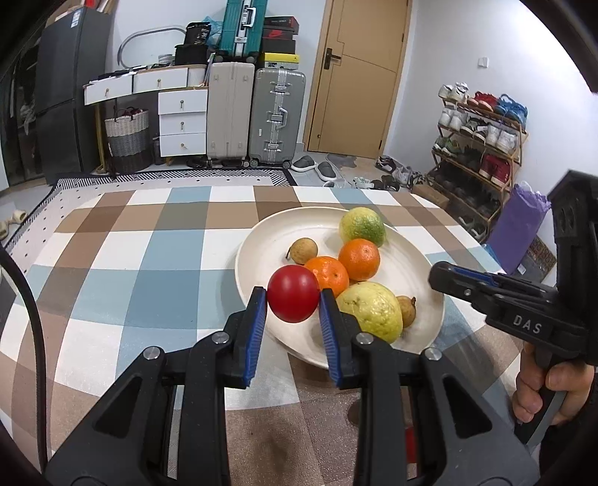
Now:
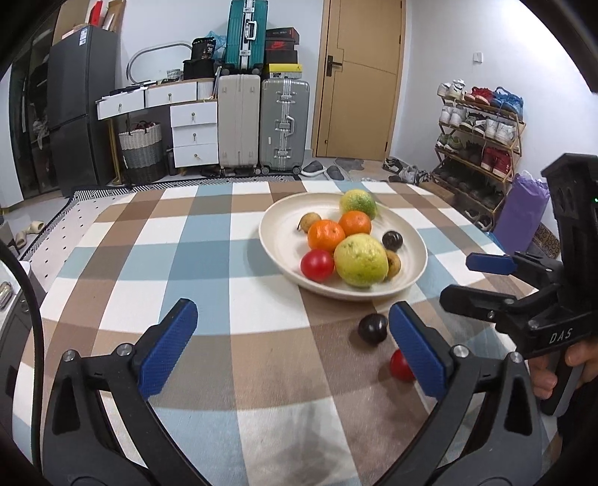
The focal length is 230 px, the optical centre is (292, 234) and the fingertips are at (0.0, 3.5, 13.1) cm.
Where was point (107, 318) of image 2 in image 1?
[60, 368]
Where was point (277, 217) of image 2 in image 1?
[261, 240]
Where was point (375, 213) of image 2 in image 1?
[383, 239]
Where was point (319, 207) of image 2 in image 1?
[314, 226]
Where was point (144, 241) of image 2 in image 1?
[102, 264]
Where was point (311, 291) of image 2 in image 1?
[302, 363]
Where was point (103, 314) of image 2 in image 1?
[57, 362]
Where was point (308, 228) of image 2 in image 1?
[300, 262]
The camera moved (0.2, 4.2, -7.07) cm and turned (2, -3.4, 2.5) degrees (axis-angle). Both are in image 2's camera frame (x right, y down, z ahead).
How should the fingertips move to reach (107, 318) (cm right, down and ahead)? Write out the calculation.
Same point in image 1: (60, 368)
Lens distortion: too large to triangulate
Estimated depth ≈ 17.1 cm
Right of the camera ≈ -19.6 cm
Down from the camera ≈ 8.8 cm
Offset = (right, down, depth) − fingertips = (-19.6, 8.8, 17.1) − (0.0, 3.5, 13.1) = (-19.6, 5.3, 4.0) cm
Between the fingers? no
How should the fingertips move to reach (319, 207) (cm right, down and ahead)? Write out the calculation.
Same point in image 1: (314, 226)
Lens distortion: small
Corrected for the turn = (314, 226) rotated by (-2, 3.4, -2.5) degrees = (328, 233)
Disparity in y = 233 − 207 = 26 px
Pixels from centre = 233 − 234 = -1 px
Depth = (focal length × move down − pixels from centre × move ahead) ÷ disparity = (230 × 4.2 − (-1) × (-7.07)) ÷ 26 = (966 − 7.07) ÷ 26 = 958.93 ÷ 26 = 36.9 cm
Right of the camera = (x − centre x) × depth ÷ focal length = (319 − 292) × 36.9 ÷ 230 = 4.3 cm
Down from the camera = (y − centre y) × depth ÷ focal length = (207 − 234) × 36.9 ÷ 230 = -4.3 cm
Offset = (right, down, depth) − fingertips = (4.3, -4.3, 36.9) − (0.0, 3.5, 13.1) = (4.3, -7.8, 23.8) cm
Between the fingers? no
